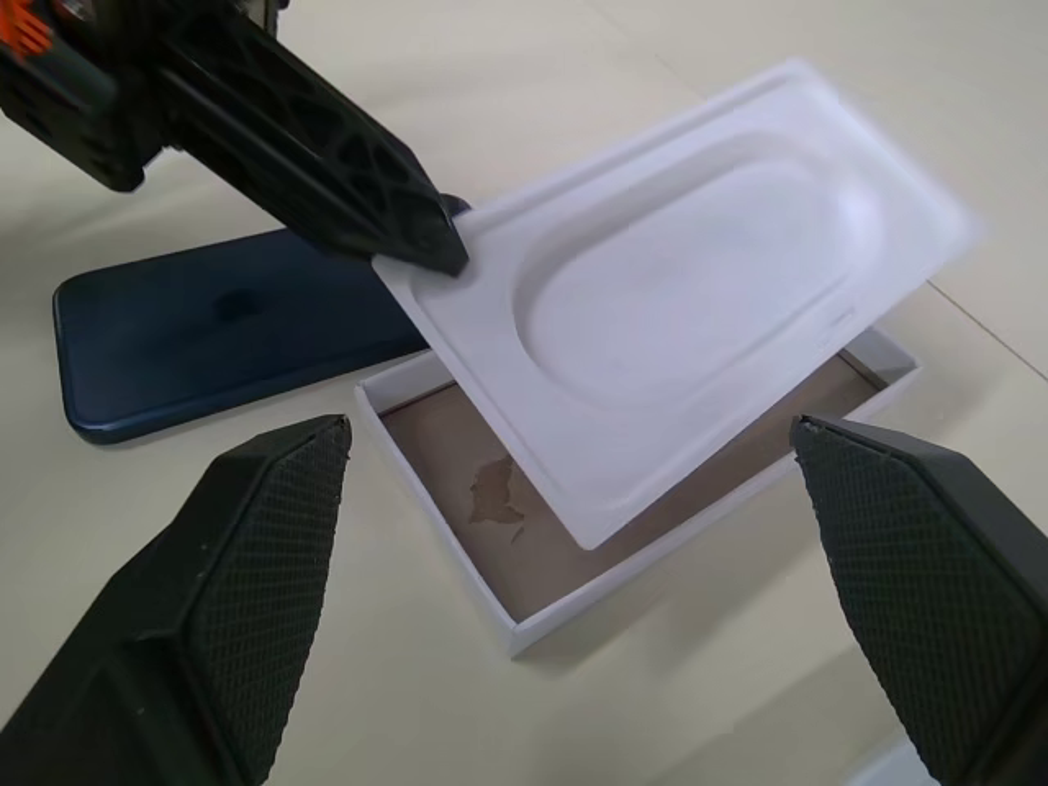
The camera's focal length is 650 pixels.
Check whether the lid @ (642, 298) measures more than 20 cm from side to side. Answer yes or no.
No
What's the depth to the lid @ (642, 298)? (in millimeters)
Roughly 175 mm
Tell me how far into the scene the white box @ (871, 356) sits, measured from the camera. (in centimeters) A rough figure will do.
Roughly 23 cm
